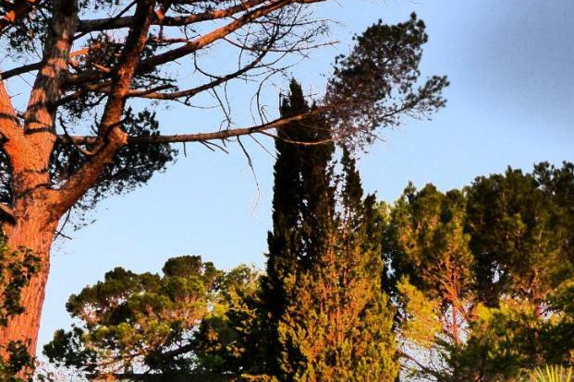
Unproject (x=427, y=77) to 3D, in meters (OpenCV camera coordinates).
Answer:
(1.85, -1.51, 11.78)

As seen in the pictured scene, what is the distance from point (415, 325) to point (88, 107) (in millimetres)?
13768

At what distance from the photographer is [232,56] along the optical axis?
10.5m

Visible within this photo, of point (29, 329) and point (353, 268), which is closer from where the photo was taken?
point (29, 329)

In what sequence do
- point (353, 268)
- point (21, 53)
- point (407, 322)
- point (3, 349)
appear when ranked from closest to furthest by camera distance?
point (3, 349)
point (21, 53)
point (353, 268)
point (407, 322)

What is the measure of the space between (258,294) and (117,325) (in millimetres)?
10880

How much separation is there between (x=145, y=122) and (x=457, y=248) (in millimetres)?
13914

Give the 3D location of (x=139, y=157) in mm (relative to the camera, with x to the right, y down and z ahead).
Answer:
(-2227, -505, 13173)

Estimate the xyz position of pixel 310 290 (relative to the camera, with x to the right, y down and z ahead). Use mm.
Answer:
(468, 2037, 17958)

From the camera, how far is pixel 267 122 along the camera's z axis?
416 inches

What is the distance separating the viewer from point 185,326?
96.2 feet

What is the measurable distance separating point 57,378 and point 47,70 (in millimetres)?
3656

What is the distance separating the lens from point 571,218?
1084 inches

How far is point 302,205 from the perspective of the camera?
1898 cm

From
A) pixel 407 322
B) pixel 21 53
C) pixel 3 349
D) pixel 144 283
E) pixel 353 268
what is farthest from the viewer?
pixel 144 283

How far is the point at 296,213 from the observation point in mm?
18986

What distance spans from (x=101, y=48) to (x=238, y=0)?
7.71 ft

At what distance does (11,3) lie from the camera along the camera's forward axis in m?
11.8

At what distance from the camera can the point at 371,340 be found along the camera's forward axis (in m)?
18.1

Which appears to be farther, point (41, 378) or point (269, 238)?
point (269, 238)

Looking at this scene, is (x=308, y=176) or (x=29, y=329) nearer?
(x=29, y=329)

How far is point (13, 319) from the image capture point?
29.0 ft

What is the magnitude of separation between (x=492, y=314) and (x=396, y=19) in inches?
461
